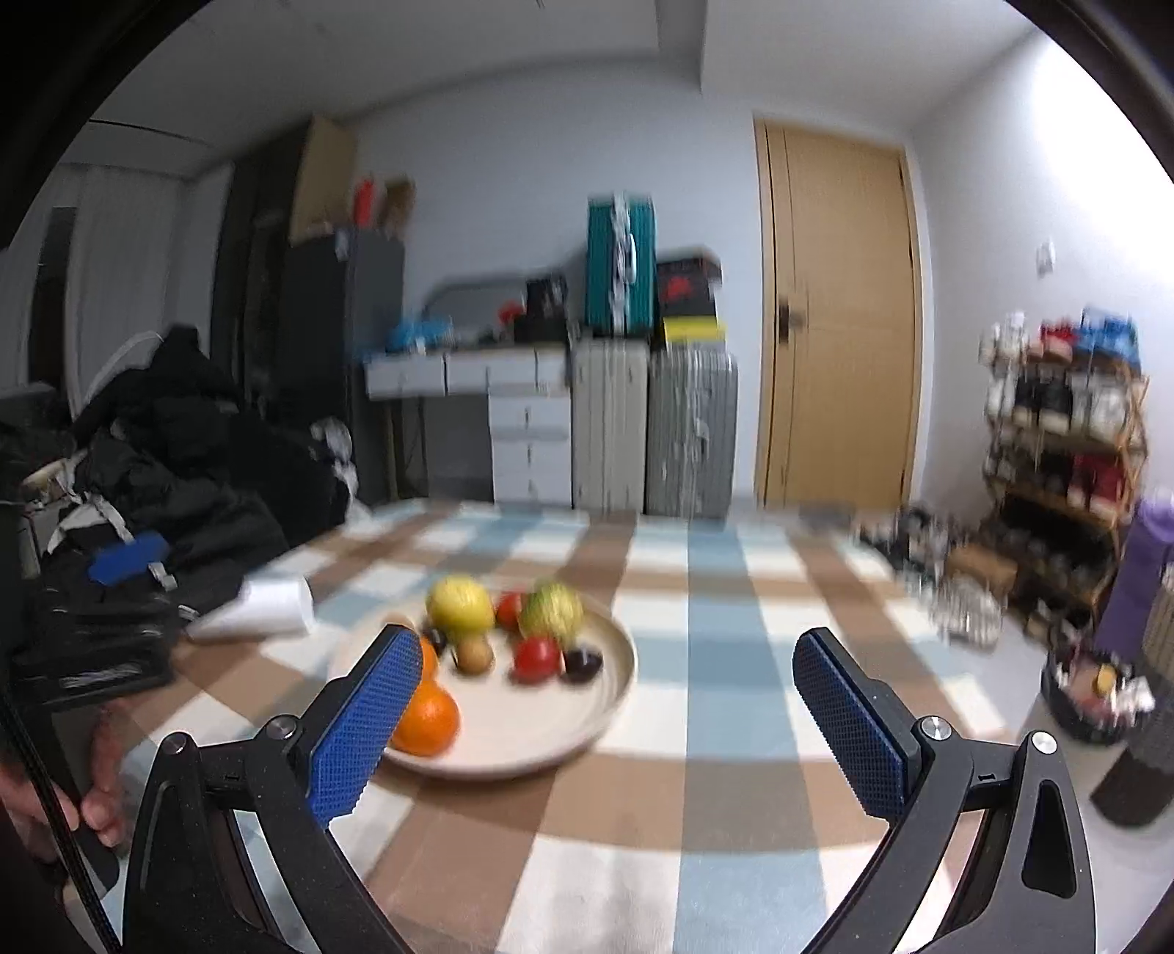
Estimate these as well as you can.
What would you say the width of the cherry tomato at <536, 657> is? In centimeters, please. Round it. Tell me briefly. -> 3 centimeters, roughly.
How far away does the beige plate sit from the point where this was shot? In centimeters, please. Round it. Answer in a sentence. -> The camera is 22 centimeters from the beige plate.
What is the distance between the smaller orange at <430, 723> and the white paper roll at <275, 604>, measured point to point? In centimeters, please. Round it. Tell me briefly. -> Straight line: 20 centimeters.
